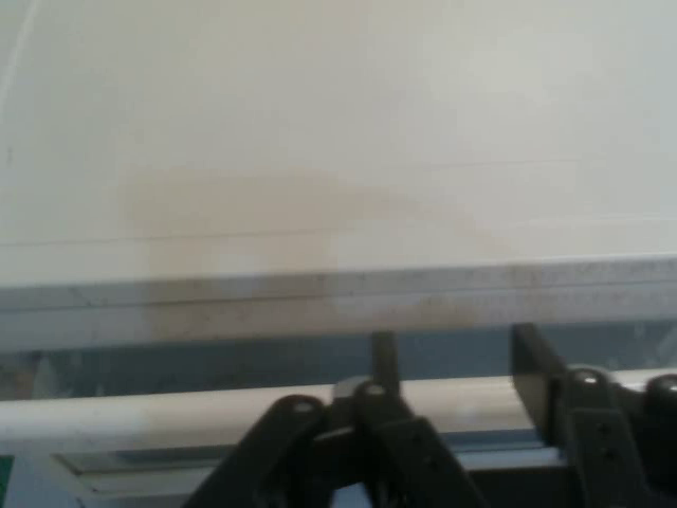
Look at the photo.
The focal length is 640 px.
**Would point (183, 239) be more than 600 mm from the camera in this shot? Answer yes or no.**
No.

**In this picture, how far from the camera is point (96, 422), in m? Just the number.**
0.234

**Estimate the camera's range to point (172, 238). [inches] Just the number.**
10.4

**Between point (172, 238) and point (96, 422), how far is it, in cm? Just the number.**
7.6

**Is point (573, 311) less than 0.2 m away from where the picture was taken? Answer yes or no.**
No.

